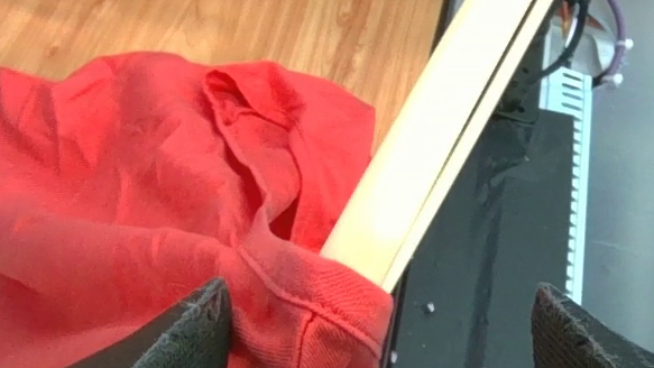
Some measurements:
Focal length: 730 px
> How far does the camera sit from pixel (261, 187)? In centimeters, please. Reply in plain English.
Maybe 41.0 cm.
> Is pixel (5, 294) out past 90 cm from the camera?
No
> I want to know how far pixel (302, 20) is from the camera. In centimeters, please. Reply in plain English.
I'd say 58.2 cm.
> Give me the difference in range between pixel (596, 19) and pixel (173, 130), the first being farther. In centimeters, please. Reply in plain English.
21.6 cm more distance.
